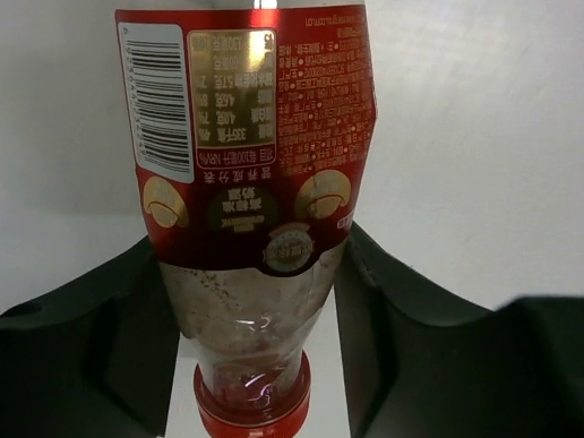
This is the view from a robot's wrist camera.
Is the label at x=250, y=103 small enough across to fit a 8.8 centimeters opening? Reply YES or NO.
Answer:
YES.
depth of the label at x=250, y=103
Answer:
90 millimeters.
